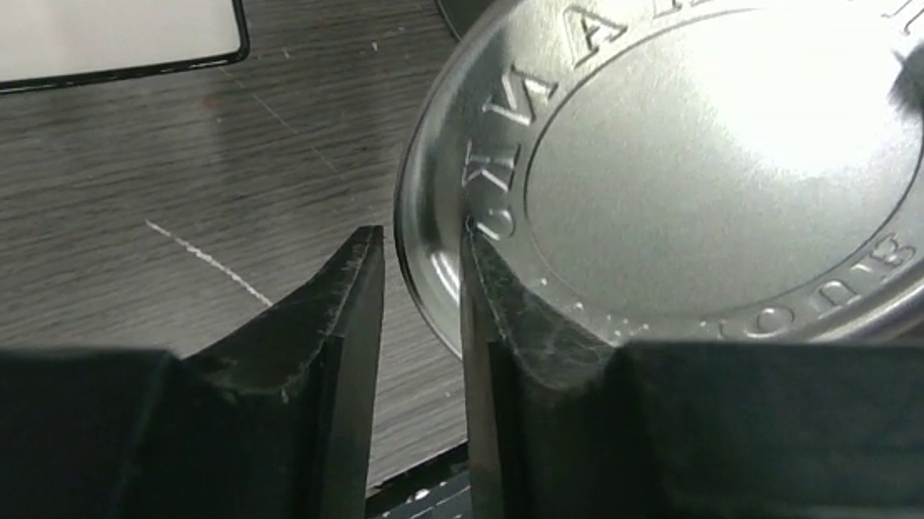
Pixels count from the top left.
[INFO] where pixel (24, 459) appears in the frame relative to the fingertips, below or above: Below.
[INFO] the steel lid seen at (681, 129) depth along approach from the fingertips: 15 mm.
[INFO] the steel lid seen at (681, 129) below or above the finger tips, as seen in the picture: Above.
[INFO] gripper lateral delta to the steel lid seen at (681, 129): Right by 57 mm.
